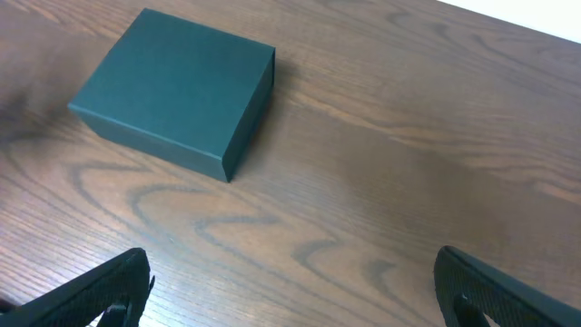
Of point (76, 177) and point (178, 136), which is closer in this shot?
point (178, 136)

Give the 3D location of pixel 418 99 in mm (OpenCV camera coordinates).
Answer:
(218, -104, 487)

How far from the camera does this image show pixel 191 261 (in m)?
0.367

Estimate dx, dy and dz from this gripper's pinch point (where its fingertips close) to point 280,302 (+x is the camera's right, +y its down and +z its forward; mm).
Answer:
(-9, 134, 260)

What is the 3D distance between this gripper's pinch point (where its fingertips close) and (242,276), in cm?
29.5

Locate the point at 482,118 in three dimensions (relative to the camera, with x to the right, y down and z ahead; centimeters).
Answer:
(32.0, -7.1, 48.0)

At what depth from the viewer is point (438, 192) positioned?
424 mm

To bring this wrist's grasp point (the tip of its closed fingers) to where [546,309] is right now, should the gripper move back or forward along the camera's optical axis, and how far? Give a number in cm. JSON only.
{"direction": "back", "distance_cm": 3.6}

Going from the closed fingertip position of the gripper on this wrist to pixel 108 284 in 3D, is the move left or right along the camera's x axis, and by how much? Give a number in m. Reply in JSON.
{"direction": "left", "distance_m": 0.047}

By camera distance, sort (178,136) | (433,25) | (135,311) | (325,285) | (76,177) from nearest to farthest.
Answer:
(135,311) → (178,136) → (325,285) → (76,177) → (433,25)

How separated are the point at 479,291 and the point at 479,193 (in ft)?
1.396

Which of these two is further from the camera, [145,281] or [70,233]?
[70,233]

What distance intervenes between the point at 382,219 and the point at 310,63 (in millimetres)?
281

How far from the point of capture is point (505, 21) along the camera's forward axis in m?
0.577

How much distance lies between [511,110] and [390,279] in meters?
0.360

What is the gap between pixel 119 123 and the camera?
0.345 m

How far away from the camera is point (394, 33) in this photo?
54.4 cm

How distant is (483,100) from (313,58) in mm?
296

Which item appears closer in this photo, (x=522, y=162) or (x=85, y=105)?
(x=85, y=105)

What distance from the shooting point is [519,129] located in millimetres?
476

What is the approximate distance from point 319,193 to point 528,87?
1.413 ft

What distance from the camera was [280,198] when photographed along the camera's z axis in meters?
0.406

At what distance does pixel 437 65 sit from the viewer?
51.9 cm

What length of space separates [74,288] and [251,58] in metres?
0.364

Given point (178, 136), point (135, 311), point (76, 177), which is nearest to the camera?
point (135, 311)

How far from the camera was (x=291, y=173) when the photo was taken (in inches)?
16.56

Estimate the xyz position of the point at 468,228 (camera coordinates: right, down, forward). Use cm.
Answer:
(25.1, 9.2, 40.5)
